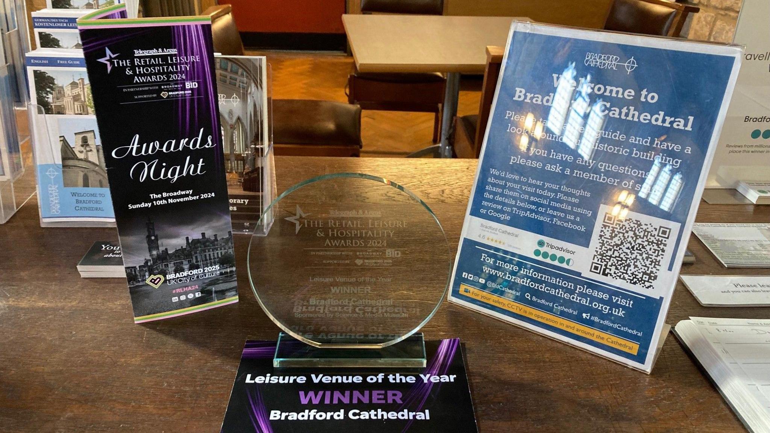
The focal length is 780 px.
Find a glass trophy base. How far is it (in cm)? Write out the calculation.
Position in the image: (351, 355)
Edge pixels: (273, 358), (423, 353)
Size in the image = √((423 − 273)² + (358 − 353)²) = 150 px
True size ≈ 10.8 cm
Distance from the camera = focal length × true size / size in the image = 780 × 10.8 / 150 = 56.2 cm
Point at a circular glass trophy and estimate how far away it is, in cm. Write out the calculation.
Position in the image: (349, 272)
Edge pixels: (337, 173), (362, 366)
Size in the image = √((362 − 337)² + (366 − 173)²) = 195 px
True size ≈ 13.8 cm
Distance from the camera = focal length × true size / size in the image = 780 × 13.8 / 195 = 55.2 cm
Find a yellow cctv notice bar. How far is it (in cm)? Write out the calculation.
Position in the image: (550, 320)
Edge pixels: (460, 287), (638, 350)
Size in the image = √((638 − 460)² + (350 − 287)²) = 189 px
True size ≈ 14.5 cm
Distance from the camera = focal length × true size / size in the image = 780 × 14.5 / 189 = 59.8 cm
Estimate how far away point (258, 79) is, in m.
0.682
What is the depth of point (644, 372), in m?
0.566
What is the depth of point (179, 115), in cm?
55.0
